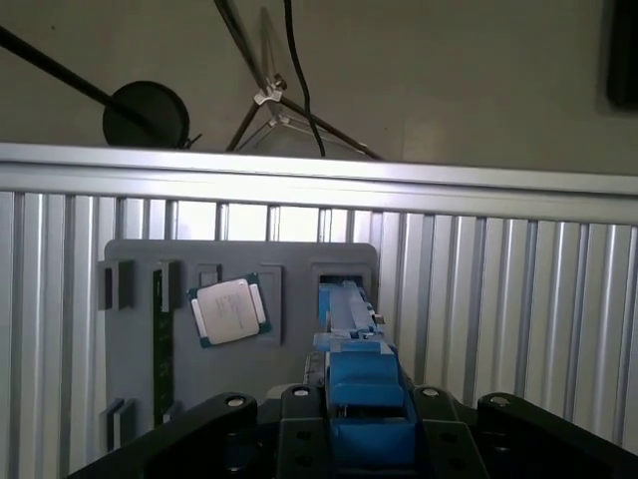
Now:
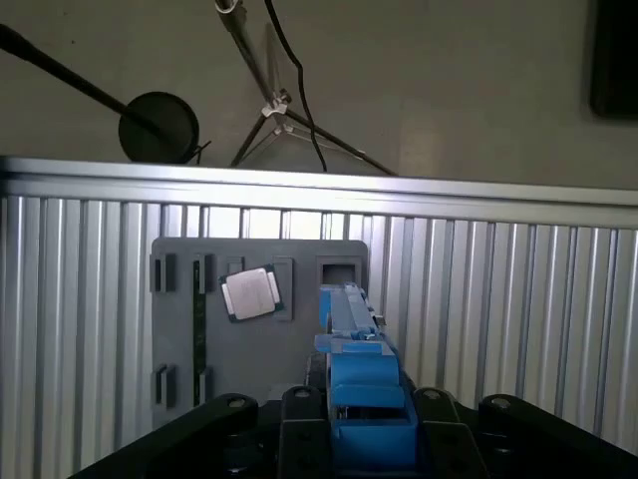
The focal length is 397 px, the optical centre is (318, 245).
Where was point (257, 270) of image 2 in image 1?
[237, 282]
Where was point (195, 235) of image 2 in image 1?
[161, 236]
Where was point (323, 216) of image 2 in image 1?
[321, 212]
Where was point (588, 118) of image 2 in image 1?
[605, 111]
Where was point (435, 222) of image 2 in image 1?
[460, 220]
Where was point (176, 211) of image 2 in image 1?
[136, 206]
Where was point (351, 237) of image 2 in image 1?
[356, 239]
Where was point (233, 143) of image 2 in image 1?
[225, 135]
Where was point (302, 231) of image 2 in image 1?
[294, 231]
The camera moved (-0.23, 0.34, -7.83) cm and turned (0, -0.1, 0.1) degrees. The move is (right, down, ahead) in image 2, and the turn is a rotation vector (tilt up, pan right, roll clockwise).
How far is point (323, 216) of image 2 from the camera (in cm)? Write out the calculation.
Same point in image 1: (321, 212)
Lens distortion: small
With the camera's turn undone = (321, 212) rotated by (0, 0.1, -0.1) degrees = (322, 212)
Parallax in y = 212 − 216 = -4 px, too small to triangulate
Depth ≈ 38.9 cm
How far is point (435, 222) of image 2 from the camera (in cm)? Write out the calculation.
Same point in image 1: (460, 220)
Lens distortion: small
With the camera's turn undone = (460, 220) rotated by (0, 0.1, -0.1) degrees = (461, 220)
Parallax in x = 461 − 435 = 26 px
Pixels from centre = 461 − 318 = 143 px
Depth = (focal length × move right − pixels from centre × move ahead) ÷ parallax = (397 × (-0.23) − 143 × (-7.83)) ÷ 26 = (-91.31 − (-1119.69)) ÷ 26 = 1028.38 ÷ 26 = 39.6 cm
